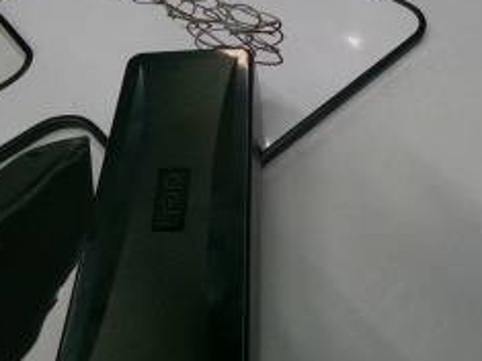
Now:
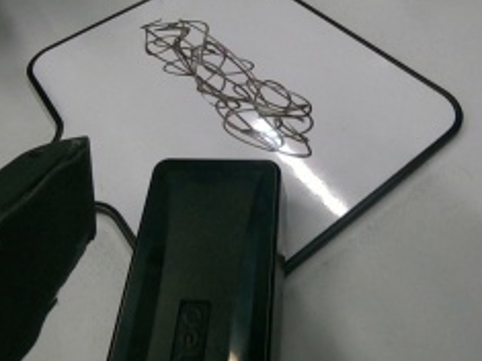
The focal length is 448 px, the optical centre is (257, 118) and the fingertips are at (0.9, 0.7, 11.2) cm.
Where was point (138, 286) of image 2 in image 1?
[115, 162]
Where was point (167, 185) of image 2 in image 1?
[141, 74]
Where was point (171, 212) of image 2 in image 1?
[146, 96]
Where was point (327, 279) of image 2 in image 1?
[302, 167]
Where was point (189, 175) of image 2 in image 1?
[163, 64]
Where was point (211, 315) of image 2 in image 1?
[191, 179]
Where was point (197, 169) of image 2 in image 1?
[171, 58]
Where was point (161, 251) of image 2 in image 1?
[137, 130]
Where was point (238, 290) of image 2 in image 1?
[217, 156]
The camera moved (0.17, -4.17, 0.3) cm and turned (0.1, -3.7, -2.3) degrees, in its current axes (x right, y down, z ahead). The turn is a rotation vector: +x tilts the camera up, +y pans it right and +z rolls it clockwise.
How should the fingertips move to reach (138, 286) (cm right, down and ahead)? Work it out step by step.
In image 1: (115, 162)
Lens distortion: small
Without the rotation = (115, 162) rotated by (-0.1, 3.7, 2.3) degrees = (145, 157)
Shift in y = 157 − 286 = -129 px
Pixels from centre = 157 − 118 = 39 px
Depth = (focal length × move down − pixels from centre × move ahead) ÷ shift = (448 × (-4.17) − 39 × 0.3) ÷ (-129) = (-1868.16 − 11.7) ÷ (-129) = -1879.86 ÷ (-129) = 14.6 cm
Right of the camera = (x − centre x) × depth ÷ focal length = (138 − 257) × 14.6 ÷ 448 = -3.9 cm
Down from the camera = (y − centre y) × depth ÷ focal length = (286 − 118) × 14.6 ÷ 448 = 5.5 cm
From the fingertips = (right, down, depth) − fingertips = (-3.9, 5.5, 14.6) − (0.9, 0.7, 11.2) = (-4.8, 4.8, 3.4) cm
Between the fingers? no
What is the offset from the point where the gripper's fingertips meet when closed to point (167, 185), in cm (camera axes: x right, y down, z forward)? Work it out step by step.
In image 1: (141, 74)
Lens distortion: small
Without the rotation = (141, 74) rotated by (-0.1, 3.7, 2.3) degrees = (173, 71)
Shift in y = 71 − 185 = -114 px
Pixels from centre = 71 − 118 = -47 px
Depth = (focal length × move down − pixels from centre × move ahead) ÷ shift = (448 × (-4.17) − (-47) × 0.3) ÷ (-114) = (-1868.16 − (-14.1)) ÷ (-114) = -1854.06 ÷ (-114) = 16.3 cm
Right of the camera = (x − centre x) × depth ÷ focal length = (167 − 257) × 16.3 ÷ 448 = -3.3 cm
Down from the camera = (y − centre y) × depth ÷ focal length = (185 − 118) × 16.3 ÷ 448 = 2.4 cm
From the fingertips = (right, down, depth) − fingertips = (-3.3, 2.4, 16.3) − (0.9, 0.7, 11.2) = (-4.2, 1.7, 5.1) cm
Between the fingers? no
